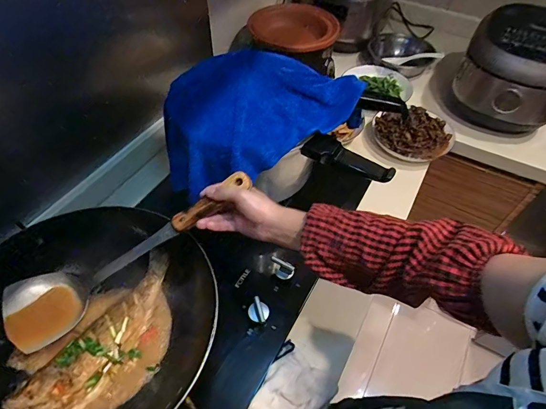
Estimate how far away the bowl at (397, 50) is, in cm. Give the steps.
Opposite edges: (370, 39), (430, 65)
True span ≈ 19.5 cm
Apparent span = √((430 - 370)² + (65 - 39)²) = 65 px
Focal length ≈ 350 px
Distance = focal length · true span / apparent span = 350 · 19.5 / 65 = 105.0 cm
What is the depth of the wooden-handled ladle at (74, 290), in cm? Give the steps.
Opposite edges: (1, 312), (250, 188)
True span ≈ 39.8 cm
Apparent span = √((250 - 1)² + (312 - 188)²) = 278 px
Distance = focal length · true span / apparent span = 350 · 39.8 / 278 = 50.1 cm
